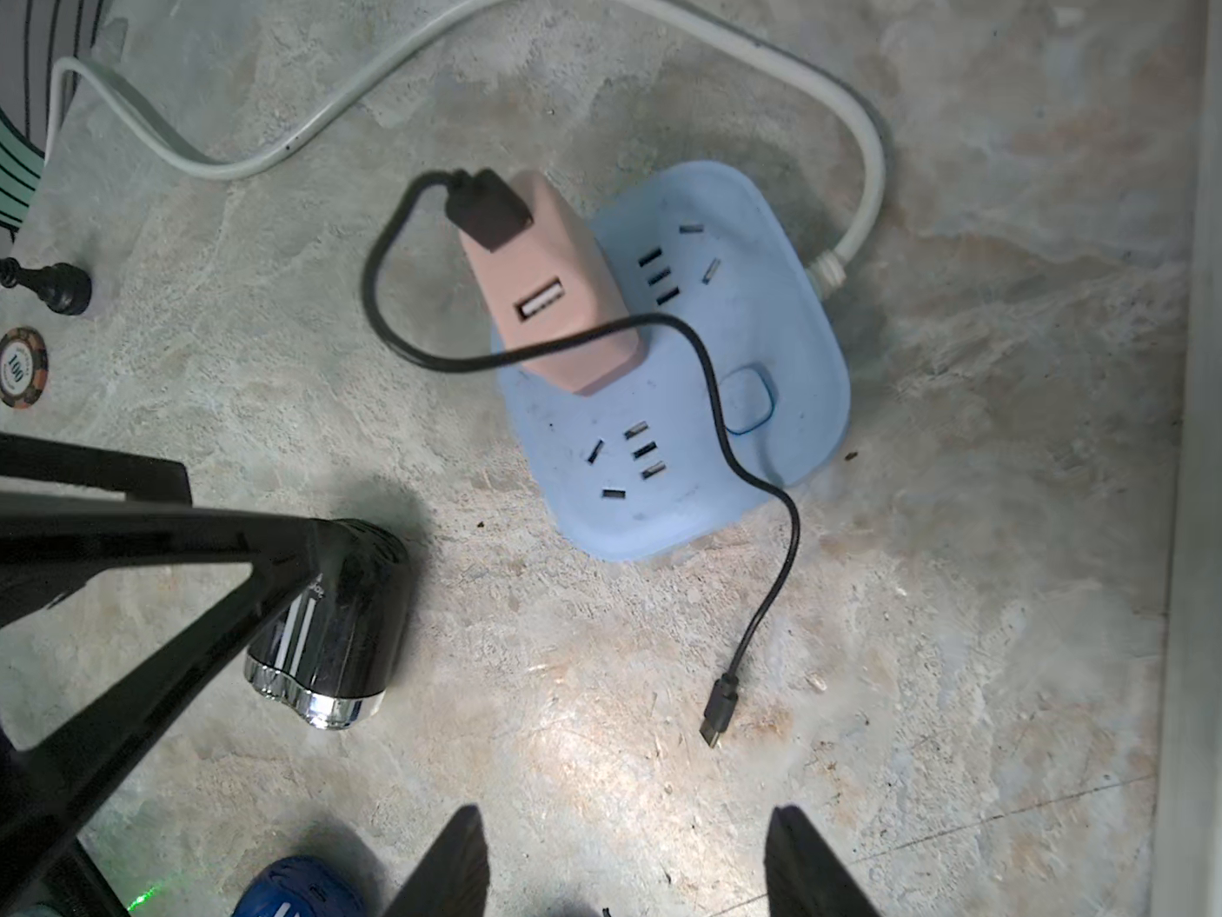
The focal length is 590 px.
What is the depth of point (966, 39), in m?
0.177
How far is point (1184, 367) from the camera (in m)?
0.160
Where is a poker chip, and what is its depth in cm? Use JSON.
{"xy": [19, 360], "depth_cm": 32.1}
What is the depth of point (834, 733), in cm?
18.5
